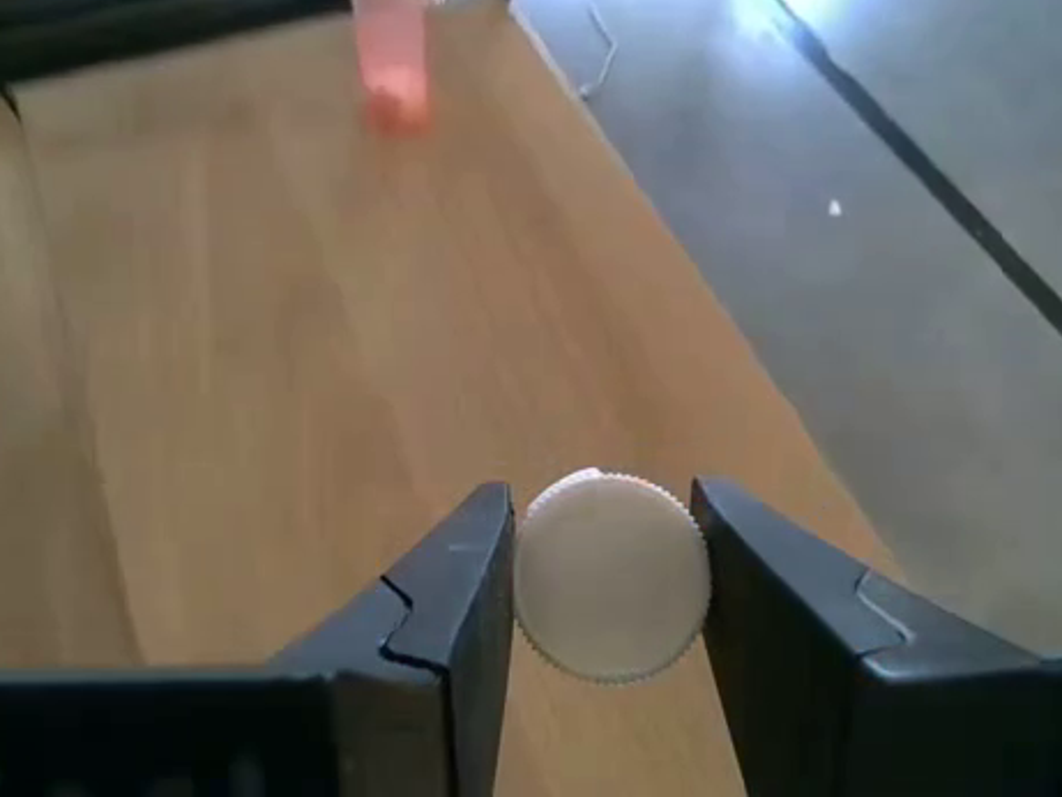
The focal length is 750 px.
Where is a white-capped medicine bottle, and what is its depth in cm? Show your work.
Pixel: (611, 572)
Edges: (611, 473), (611, 682)
Size in pixels = 682 − 473 = 209 px
True size ≈ 2.5 cm
Depth = focal length × true size / size in pixels = 750 × 2.5 / 209 = 9.0 cm
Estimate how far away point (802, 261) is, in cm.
157.0
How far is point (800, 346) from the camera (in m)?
1.463
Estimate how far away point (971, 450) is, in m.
1.376
